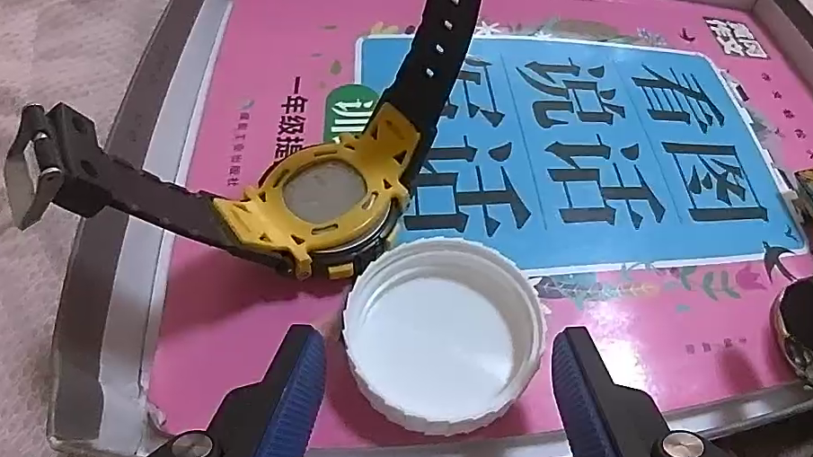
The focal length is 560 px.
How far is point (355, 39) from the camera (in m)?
0.223
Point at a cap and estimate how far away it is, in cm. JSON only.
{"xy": [445, 335], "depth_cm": 13.8}
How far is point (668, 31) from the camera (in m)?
0.255
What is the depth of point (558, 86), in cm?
21.6
